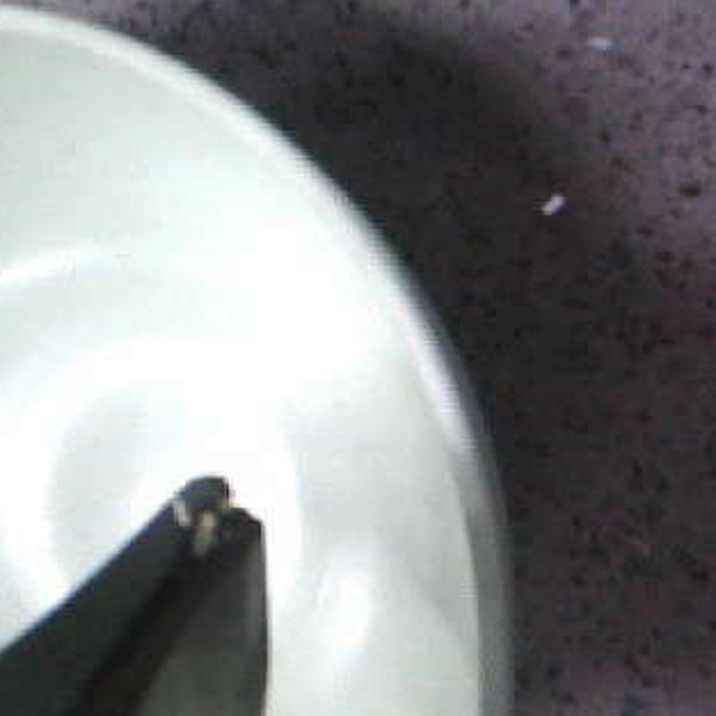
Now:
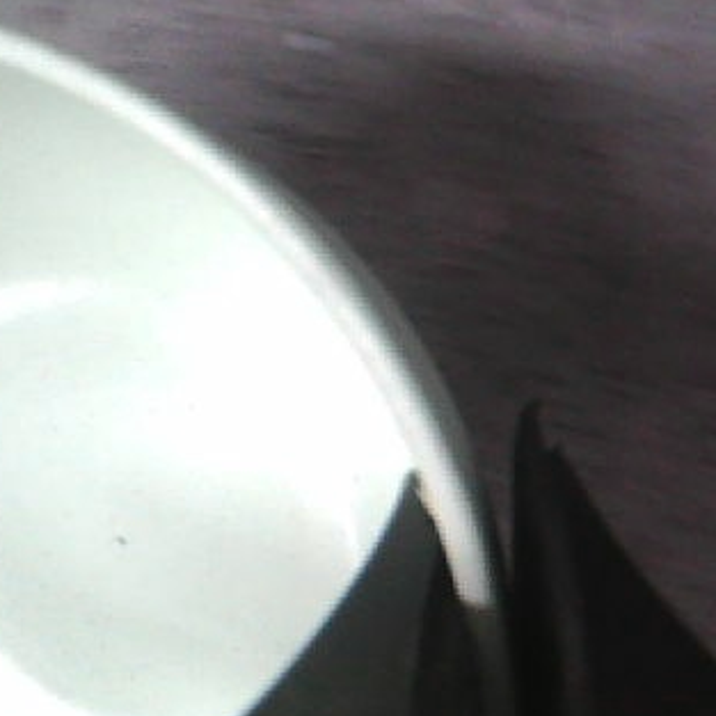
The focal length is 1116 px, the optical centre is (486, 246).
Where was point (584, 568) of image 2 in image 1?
on the gripper
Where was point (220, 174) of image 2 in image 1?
moved
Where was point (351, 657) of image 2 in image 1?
on the gripper
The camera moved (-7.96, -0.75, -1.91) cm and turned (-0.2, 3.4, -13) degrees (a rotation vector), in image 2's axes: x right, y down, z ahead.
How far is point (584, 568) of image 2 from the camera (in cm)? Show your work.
Same point in image 1: it moves with the camera, so can't triangulate
Estimated depth: about 9.1 cm
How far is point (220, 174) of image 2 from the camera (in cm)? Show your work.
Same point in image 1: it moved, so can't triangulate
Estimated depth: about 11.7 cm
